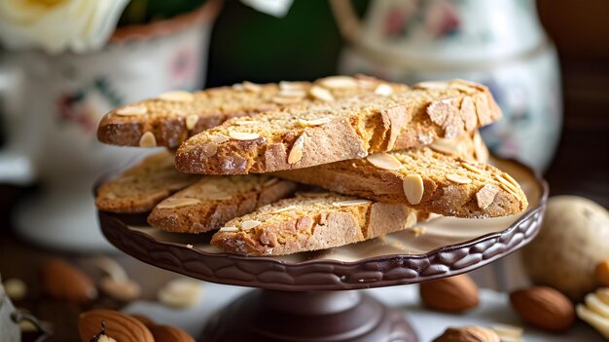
- What's the camera depth reading for the toasted almond piece at column 67, row 282? In inches, please.
- Estimated at 20.4 inches.
- Grasp planning: width of the whole almond at column 544, row 308? In inches, please.
- Around 0.6 inches, I'd say.
- Okay, and how long is the toasted almond piece at column 67, row 282? In inches, please.
- Probably 0.9 inches.
- Width across the toasted almond piece at column 67, row 282, please. In inches, please.
- That'd be about 0.5 inches.
- Let me know the length of the whole almond at column 544, row 308. In inches, please.
- Roughly 0.9 inches.
- Tell me how far into the scene the whole almond at column 544, row 308 sits, measured from the camera. In inches, please.
- It's about 18.9 inches away.
- Distance between the toasted almond piece at column 67, row 282 and the whole almond at column 544, row 308 please
In inches, please.
- It's about 6.9 inches.
